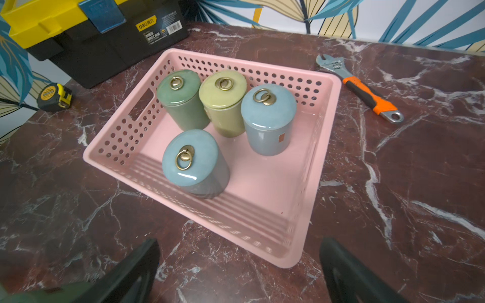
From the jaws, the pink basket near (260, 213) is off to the right as seen in the photo.
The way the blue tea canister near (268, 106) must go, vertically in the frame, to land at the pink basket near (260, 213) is down.
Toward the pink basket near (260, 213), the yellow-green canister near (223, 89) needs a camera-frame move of 58 millimeters to the right, 180 millimeters down and 8 millimeters forward.
